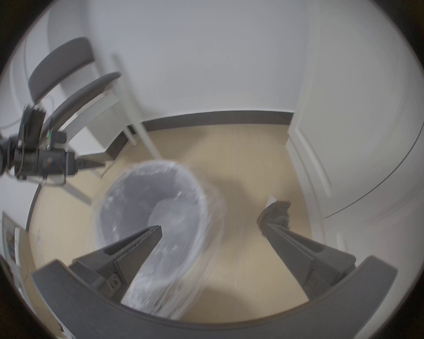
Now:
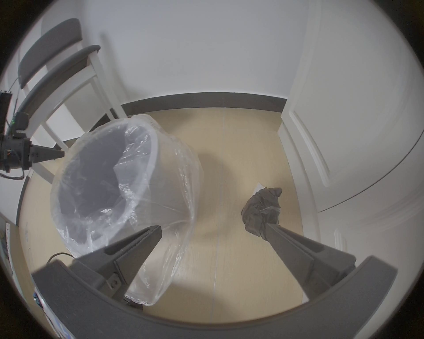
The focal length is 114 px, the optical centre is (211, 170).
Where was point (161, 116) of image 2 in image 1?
[177, 133]
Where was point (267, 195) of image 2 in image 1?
[278, 207]
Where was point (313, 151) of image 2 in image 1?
[317, 165]
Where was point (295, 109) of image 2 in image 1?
[300, 126]
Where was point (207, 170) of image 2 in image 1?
[224, 185]
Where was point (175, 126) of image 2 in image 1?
[191, 144]
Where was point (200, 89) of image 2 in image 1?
[212, 108]
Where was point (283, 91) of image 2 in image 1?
[290, 105]
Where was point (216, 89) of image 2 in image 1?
[227, 108]
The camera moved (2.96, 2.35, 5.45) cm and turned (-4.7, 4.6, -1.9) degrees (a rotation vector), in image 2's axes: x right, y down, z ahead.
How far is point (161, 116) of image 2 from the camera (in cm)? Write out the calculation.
Match in image 1: (177, 133)
Lens distortion: too large to triangulate
Depth by eye: about 61.0 cm
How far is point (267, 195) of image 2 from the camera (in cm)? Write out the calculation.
Match in image 1: (278, 207)
Lens distortion: too large to triangulate
Depth by eye: about 18.1 cm
